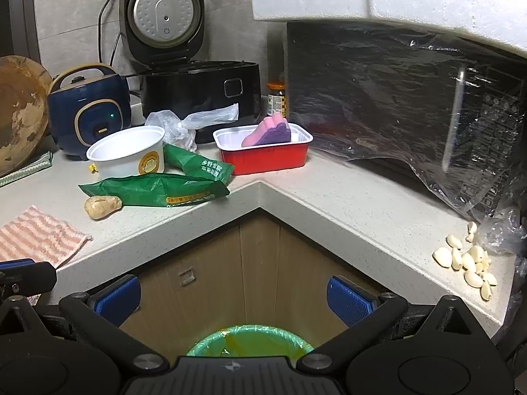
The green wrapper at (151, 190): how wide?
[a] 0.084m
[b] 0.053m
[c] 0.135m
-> b
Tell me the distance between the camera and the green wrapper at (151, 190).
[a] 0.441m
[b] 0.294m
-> a
